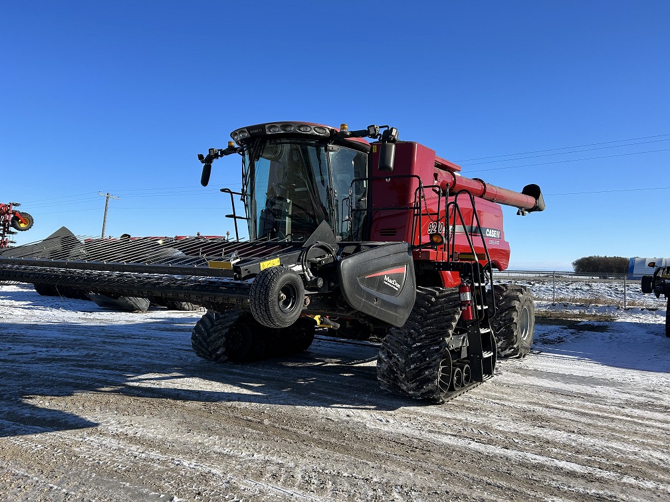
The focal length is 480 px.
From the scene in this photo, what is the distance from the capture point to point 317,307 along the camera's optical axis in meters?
4.34

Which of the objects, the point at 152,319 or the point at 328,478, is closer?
the point at 328,478

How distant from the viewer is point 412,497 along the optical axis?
9.86 feet

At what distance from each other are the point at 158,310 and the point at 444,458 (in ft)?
44.9

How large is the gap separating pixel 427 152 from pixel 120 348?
5.91 metres

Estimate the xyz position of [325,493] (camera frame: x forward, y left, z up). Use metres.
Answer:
(3.03, 0.06, -1.52)

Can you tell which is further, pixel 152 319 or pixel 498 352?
pixel 152 319

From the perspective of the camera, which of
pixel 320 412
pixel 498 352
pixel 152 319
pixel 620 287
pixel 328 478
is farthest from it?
pixel 620 287

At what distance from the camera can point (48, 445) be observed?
3703 mm

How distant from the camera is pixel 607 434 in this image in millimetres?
4289

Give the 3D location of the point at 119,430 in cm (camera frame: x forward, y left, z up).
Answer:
(405, 181, -151)

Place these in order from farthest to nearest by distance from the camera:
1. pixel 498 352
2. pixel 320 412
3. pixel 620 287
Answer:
pixel 620 287 → pixel 498 352 → pixel 320 412

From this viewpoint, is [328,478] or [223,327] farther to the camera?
[223,327]

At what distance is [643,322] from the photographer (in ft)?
44.7

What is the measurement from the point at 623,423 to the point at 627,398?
1.15 metres

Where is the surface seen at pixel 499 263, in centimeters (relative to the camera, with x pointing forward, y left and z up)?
(862, -294, -23)

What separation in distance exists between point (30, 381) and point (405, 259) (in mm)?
4587

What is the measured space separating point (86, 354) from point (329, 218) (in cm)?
458

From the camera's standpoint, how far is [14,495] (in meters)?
2.92

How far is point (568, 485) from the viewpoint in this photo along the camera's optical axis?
3234 mm

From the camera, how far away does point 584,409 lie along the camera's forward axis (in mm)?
5094

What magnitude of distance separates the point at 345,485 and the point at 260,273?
5.14 feet

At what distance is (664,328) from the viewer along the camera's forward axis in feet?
40.2
